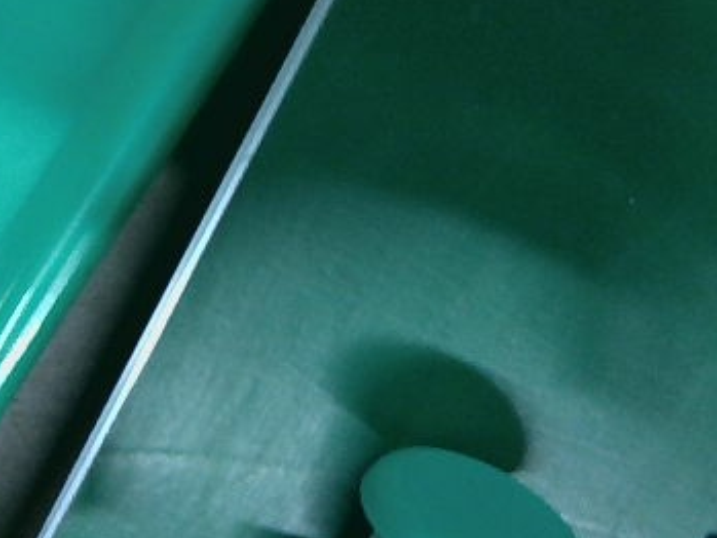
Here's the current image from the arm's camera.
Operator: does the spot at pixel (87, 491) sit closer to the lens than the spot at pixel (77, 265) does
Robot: Yes
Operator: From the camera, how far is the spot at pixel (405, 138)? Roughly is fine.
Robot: I'd say 15cm.
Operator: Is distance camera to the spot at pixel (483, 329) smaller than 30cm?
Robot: Yes
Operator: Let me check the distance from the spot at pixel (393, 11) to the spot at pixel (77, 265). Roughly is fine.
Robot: I get 9cm.
